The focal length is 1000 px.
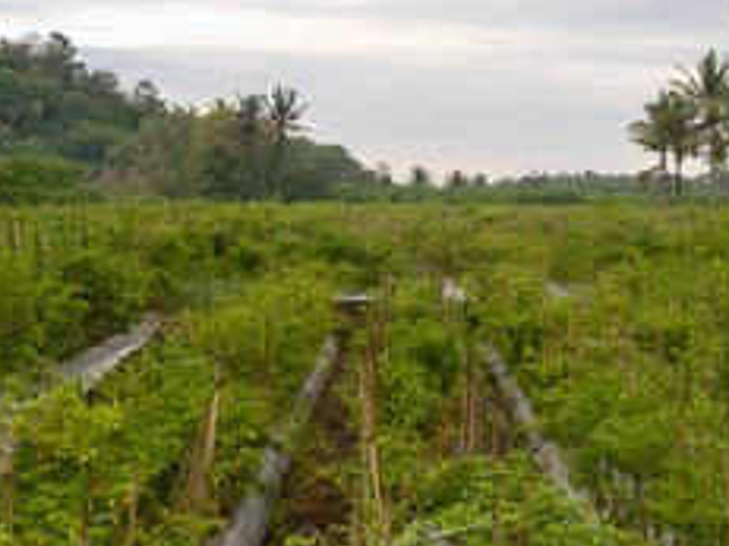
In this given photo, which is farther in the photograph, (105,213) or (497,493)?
(105,213)

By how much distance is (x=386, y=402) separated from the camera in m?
6.84

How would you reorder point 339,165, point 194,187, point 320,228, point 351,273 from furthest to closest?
point 339,165, point 194,187, point 320,228, point 351,273

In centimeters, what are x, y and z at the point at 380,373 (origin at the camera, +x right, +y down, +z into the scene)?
(12, 70, 713)

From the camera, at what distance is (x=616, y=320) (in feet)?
27.4

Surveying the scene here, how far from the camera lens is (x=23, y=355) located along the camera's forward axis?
789cm

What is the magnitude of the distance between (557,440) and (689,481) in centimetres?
161

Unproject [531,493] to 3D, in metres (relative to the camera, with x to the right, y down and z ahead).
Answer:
(0.62, 0.81, 3.74)

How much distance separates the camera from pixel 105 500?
4.58m

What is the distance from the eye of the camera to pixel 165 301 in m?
12.7

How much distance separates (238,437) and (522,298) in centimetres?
391

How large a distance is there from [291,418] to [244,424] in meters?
1.13

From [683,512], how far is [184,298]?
30.2 ft

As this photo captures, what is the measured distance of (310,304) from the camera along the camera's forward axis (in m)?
9.06

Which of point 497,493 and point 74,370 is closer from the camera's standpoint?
point 497,493

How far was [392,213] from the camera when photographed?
87.1 ft

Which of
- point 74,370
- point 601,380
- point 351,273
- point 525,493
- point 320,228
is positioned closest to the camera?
point 525,493

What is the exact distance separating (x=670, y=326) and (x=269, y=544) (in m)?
3.73

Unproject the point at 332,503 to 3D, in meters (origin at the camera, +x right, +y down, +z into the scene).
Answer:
(-0.20, 1.54, 6.95)

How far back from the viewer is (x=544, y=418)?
19.7 feet

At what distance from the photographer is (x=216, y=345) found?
7.19 metres

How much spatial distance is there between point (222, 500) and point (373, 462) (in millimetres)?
2262

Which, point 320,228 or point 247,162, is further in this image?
point 247,162
